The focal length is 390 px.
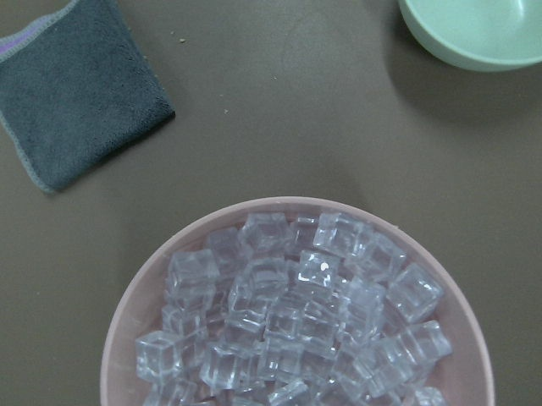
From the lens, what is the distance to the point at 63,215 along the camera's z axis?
316 millimetres

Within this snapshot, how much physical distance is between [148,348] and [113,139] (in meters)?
0.16

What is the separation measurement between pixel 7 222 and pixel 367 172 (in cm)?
29.3

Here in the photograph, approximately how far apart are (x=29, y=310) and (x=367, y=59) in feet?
1.10

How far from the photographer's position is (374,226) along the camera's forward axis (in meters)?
0.20

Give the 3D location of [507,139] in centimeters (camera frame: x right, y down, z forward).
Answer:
(17.4, -4.6, 28.9)

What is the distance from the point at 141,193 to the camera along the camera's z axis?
0.31 meters

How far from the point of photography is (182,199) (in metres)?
0.31

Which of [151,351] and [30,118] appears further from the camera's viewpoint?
[30,118]

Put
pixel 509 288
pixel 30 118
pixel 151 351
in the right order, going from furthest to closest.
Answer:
pixel 30 118
pixel 509 288
pixel 151 351

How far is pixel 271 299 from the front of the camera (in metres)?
0.24

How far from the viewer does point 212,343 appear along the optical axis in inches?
9.87

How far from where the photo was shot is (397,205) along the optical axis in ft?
0.96

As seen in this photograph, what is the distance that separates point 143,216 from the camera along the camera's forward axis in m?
0.31

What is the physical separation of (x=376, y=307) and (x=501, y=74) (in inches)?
7.99

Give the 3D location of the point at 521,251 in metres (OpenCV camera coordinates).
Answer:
(0.182, 0.036, 0.285)

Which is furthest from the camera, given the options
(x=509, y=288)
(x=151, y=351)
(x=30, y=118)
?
(x=30, y=118)

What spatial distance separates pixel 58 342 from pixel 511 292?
1.146 feet

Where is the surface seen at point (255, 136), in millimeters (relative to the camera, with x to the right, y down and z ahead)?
(-13, -51, 305)

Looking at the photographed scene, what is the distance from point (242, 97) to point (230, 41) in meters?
0.05

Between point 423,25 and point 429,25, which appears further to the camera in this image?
point 429,25

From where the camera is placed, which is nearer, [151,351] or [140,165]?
[151,351]

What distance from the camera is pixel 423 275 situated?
20.5cm
